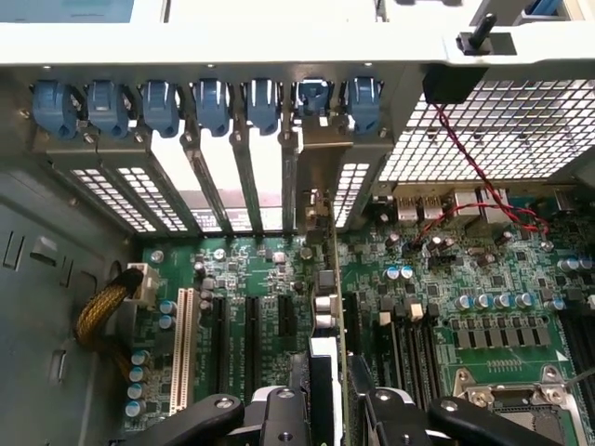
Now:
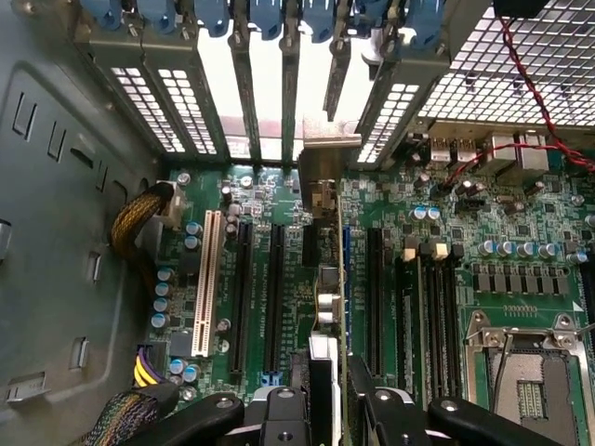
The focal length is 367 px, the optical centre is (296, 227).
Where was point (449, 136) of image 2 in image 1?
[414, 194]
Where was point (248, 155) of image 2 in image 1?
[219, 228]
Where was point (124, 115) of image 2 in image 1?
[89, 207]
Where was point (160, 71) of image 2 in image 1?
[119, 169]
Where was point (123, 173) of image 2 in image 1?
[91, 262]
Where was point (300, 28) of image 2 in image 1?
[249, 122]
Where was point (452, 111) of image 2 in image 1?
[411, 174]
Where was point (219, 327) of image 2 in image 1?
hidden
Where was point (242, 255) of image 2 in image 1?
[217, 331]
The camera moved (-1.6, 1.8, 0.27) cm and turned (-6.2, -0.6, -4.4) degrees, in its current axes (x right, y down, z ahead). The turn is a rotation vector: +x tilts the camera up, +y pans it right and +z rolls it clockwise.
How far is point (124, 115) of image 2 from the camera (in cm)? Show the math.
Same point in image 1: (89, 207)
Lens distortion: small
Corrected for the turn = (89, 207) rotated by (6.2, 0.6, 4.4) degrees = (95, 151)
Parallax in y = 151 - 115 = 36 px
Pixels from centre = 151 - 227 = -76 px
Depth = (focal length * move down - pixels from centre * move ahead) / parallax = (367 * 1.8 - (-76) * 0.27) / 36 = (660.6 - (-20.52)) / 36 = 681.12 / 36 = 18.9 cm
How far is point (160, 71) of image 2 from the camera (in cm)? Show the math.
Same point in image 1: (119, 169)
Lens distortion: small
Corrected for the turn = (119, 169) rotated by (6.2, 0.6, 4.4) degrees = (126, 114)
Parallax in y = 114 - 71 = 43 px
Pixels from centre = 114 - 227 = -113 px
Depth = (focal length * move down - pixels from centre * move ahead) / parallax = (367 * 1.8 - (-113) * 0.27) / 43 = (660.6 - (-30.51)) / 43 = 691.11 / 43 = 16.1 cm
